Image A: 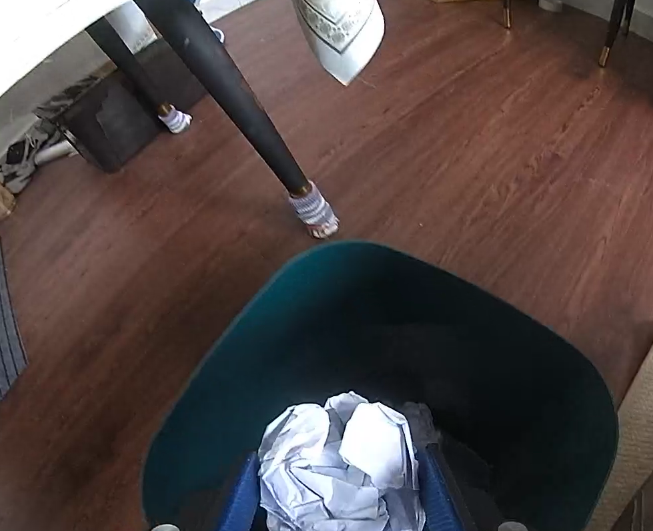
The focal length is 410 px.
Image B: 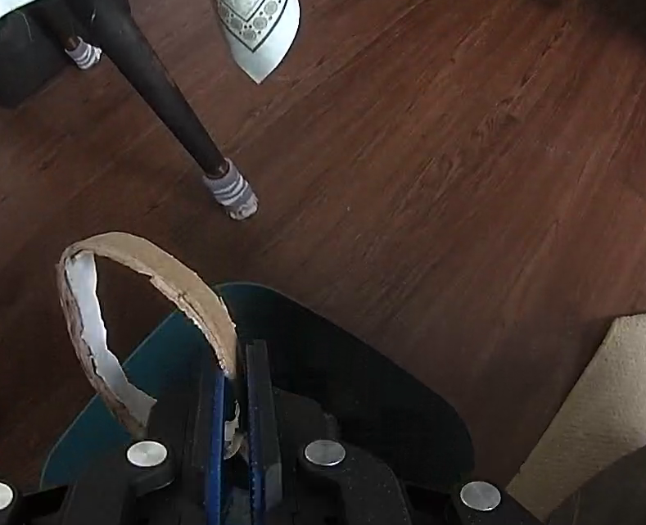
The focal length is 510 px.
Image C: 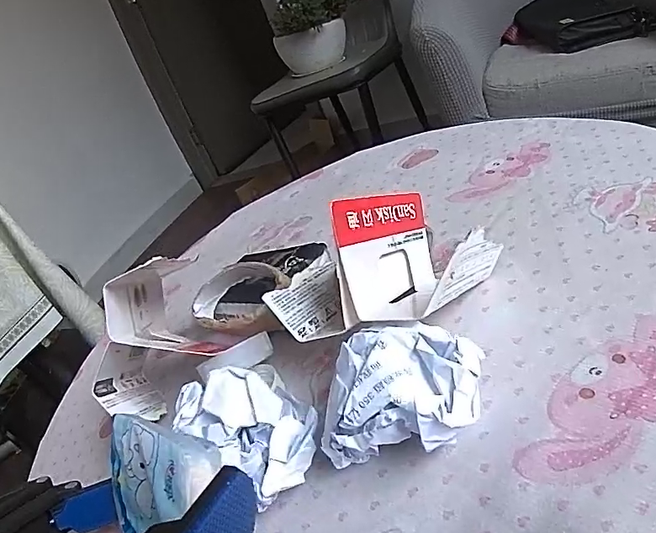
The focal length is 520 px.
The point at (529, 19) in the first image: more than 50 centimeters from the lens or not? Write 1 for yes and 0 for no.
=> 1
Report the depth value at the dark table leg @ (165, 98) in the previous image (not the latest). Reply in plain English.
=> 50.1 centimeters, roughly.
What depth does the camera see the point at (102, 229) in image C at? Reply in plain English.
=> 220.2 centimeters.
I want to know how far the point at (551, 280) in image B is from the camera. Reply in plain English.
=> Its depth is about 62.6 centimeters.
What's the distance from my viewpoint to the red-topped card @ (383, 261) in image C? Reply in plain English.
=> About 22.1 centimeters from the camera.
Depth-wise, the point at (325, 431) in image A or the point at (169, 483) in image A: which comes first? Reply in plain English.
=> The point at (325, 431) in image A is nearer the lens.
